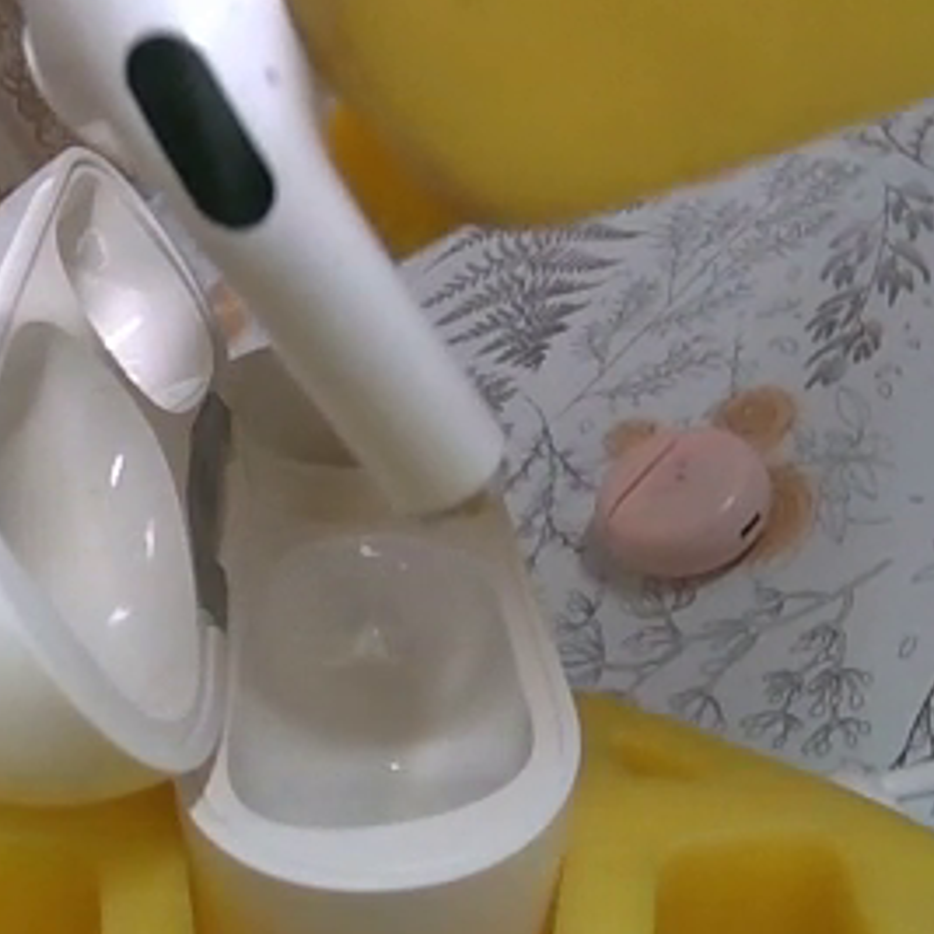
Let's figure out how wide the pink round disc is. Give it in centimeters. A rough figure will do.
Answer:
5
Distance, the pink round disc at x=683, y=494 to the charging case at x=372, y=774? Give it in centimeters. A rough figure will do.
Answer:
33
